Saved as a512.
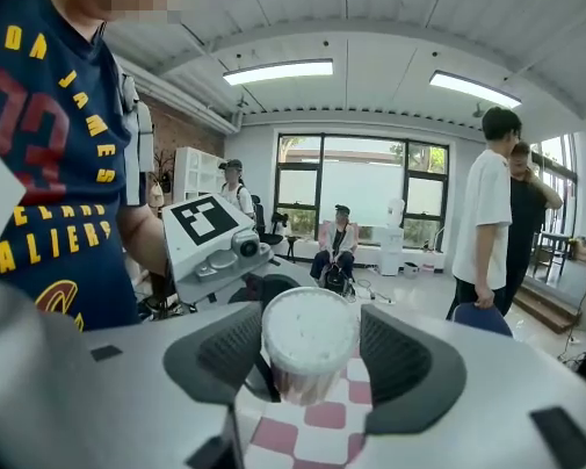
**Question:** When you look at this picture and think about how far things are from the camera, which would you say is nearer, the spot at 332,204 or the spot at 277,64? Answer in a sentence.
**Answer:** In this photo, of the spot at 332,204 and the spot at 277,64, the one closer to the camera is the spot at 277,64.

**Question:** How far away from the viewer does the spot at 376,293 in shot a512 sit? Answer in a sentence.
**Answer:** The depth at the spot at 376,293 in shot a512 is 7.5ft.

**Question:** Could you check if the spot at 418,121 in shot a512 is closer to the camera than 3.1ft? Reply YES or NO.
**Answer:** NO

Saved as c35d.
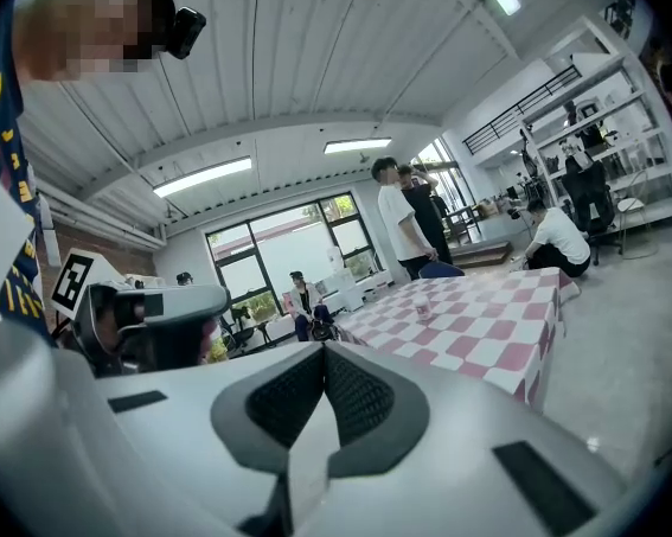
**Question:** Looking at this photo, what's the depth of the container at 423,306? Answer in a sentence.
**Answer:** The container at 423,306 has a depth from the camera of 2.0ft.

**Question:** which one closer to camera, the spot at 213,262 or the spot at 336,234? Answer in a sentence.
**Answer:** In the depth comparison of the spot at 213,262 and the spot at 336,234, the closer one is the spot at 213,262.

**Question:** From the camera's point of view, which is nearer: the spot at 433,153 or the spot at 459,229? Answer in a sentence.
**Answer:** From the camera's viewpoint, the closer of the spot at 433,153 and the spot at 459,229 is the spot at 459,229.

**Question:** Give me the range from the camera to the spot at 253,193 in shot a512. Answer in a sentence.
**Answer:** By my estimate, the spot at 253,193 in shot a512 is 11.7ft from the camera.

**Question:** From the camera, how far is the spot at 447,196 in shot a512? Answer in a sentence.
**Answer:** The spot at 447,196 in shot a512 sits 8.6ft from the camera.

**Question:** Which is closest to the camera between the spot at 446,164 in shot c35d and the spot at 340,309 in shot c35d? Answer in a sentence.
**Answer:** The nearer to the camera, of the spot at 446,164 in shot c35d and the spot at 340,309 in shot c35d, is the spot at 340,309 in shot c35d.

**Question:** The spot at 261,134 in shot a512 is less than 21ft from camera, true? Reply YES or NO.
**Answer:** YES

